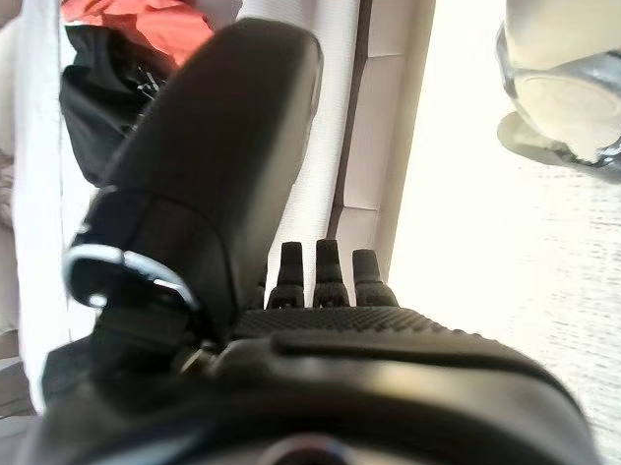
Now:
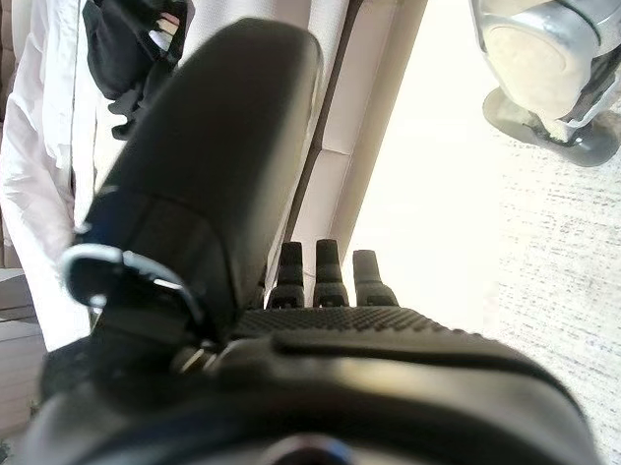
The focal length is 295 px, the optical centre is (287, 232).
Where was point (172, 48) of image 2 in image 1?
hidden
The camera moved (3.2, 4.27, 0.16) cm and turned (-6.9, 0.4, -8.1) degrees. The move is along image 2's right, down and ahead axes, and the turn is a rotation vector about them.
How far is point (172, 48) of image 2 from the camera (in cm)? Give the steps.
Same point in image 1: hidden, so can't triangulate
Depth by eye ≈ 40.1 cm
